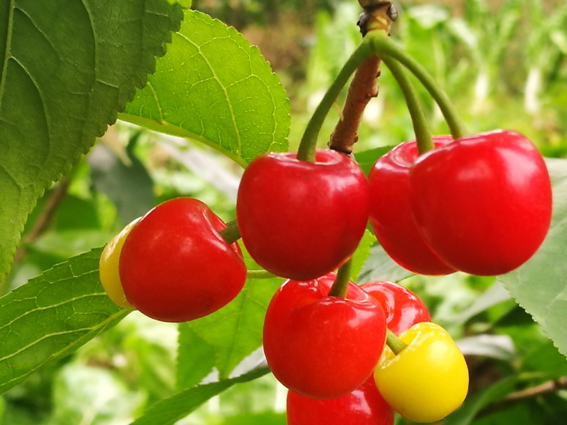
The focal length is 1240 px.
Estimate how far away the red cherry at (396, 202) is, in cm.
18.7
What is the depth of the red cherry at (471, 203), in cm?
17.1
